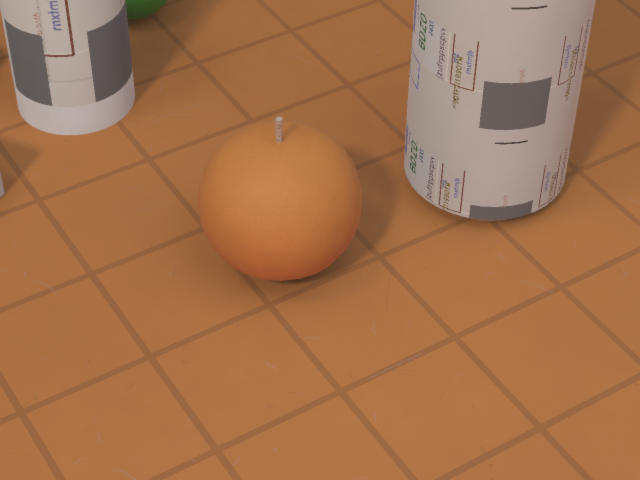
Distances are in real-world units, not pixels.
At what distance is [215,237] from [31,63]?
4.85 inches

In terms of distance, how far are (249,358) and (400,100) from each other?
16.2 centimetres

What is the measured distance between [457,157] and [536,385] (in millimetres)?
93

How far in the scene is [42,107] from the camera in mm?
570

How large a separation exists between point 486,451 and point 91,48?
0.751 ft

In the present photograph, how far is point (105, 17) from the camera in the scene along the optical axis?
549 mm

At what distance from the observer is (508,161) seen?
51.3cm

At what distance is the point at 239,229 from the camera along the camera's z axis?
1.583 ft

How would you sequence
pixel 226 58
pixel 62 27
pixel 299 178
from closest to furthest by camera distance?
pixel 299 178 → pixel 62 27 → pixel 226 58

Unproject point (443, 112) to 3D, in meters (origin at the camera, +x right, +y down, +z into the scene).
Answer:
(0.046, -0.047, 0.507)

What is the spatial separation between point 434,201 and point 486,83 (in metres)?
0.065

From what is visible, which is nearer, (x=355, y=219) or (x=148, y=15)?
(x=355, y=219)

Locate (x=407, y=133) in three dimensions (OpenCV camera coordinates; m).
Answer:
(0.034, -0.042, 0.540)

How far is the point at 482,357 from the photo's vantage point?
0.489 metres

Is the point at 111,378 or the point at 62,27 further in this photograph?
the point at 62,27

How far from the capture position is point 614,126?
1.922ft

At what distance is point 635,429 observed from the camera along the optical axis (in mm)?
465

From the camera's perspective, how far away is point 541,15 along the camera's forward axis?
0.470 meters

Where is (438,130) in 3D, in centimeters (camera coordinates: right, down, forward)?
(4.4, -4.1, 51.4)

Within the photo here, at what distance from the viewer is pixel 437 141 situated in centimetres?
51.8

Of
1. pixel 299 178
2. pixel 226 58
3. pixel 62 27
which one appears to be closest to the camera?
pixel 299 178

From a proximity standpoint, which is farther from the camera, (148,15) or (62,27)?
(148,15)

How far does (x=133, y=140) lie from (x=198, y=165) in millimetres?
32
